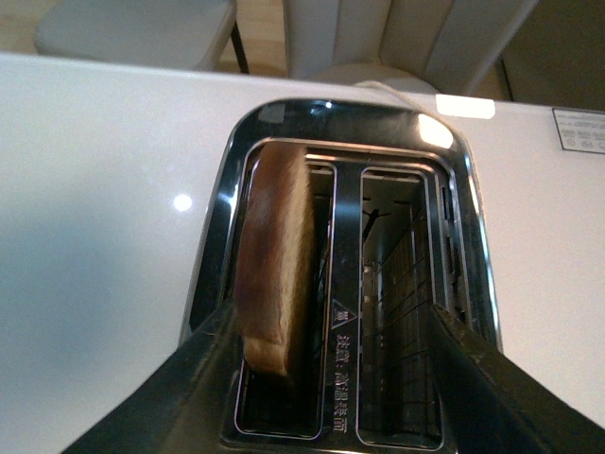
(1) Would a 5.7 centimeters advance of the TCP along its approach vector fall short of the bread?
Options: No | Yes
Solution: No
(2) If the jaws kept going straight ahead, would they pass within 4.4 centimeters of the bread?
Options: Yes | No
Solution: Yes
